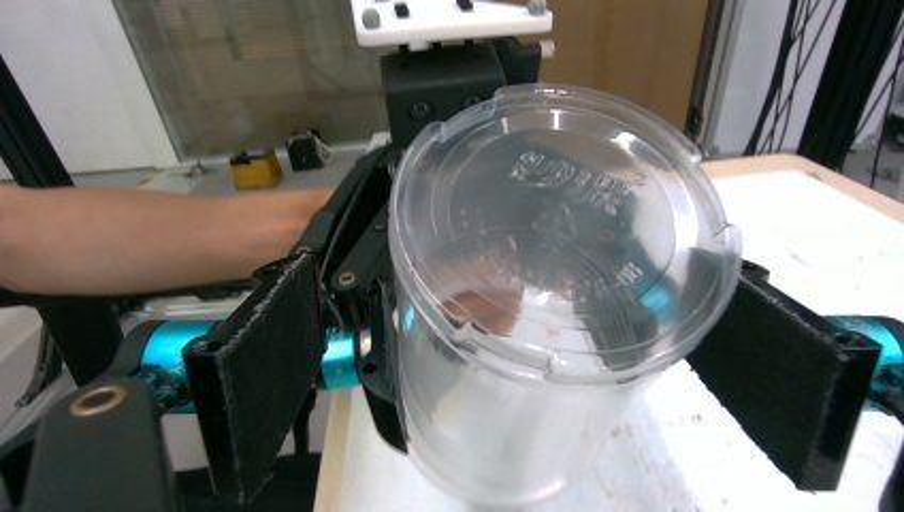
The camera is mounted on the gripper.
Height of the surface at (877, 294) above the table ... 0.0 cm
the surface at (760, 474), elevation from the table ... 0.0 cm
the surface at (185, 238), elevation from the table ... 10.3 cm
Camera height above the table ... 23.5 cm
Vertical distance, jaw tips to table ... 17.2 cm
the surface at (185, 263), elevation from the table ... 8.6 cm
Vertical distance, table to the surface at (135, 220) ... 11.5 cm
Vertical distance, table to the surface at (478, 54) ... 21.1 cm
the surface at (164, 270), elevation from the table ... 8.2 cm
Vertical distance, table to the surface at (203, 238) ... 10.2 cm
